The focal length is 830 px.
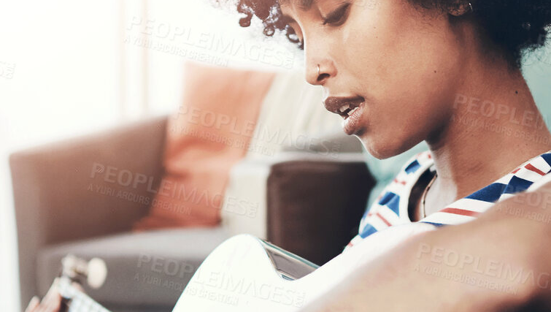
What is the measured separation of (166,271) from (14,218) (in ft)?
1.29

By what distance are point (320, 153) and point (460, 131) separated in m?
0.86

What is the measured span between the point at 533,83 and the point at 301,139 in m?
0.55

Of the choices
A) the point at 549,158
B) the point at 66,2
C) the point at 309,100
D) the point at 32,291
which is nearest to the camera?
the point at 549,158

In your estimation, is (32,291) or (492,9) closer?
(492,9)

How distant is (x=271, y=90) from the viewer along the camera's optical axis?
213 centimetres

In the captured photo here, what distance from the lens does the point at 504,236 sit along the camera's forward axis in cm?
53

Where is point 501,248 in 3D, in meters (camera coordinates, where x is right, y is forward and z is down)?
(0.14, 0.53, 0.06)

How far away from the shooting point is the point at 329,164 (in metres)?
1.40

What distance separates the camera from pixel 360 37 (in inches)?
28.8

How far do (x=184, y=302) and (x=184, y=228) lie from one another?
100 cm

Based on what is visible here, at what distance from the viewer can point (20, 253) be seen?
5.68 ft

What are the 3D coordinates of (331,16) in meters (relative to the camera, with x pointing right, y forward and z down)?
(0.05, 0.76, -0.13)

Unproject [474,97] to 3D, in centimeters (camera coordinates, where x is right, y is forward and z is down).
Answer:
(18, 77, -5)

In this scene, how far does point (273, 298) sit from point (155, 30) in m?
1.93

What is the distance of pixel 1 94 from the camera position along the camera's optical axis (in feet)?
7.86

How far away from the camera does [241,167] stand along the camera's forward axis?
145 centimetres

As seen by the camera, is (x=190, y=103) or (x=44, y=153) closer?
(x=44, y=153)

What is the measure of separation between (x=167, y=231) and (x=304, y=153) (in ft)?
1.66

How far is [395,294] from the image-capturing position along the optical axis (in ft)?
1.75

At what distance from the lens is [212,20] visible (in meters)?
2.59

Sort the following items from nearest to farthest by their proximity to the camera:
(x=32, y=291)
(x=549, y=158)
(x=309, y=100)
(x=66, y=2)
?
(x=549, y=158), (x=32, y=291), (x=309, y=100), (x=66, y=2)

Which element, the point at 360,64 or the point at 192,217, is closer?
the point at 360,64
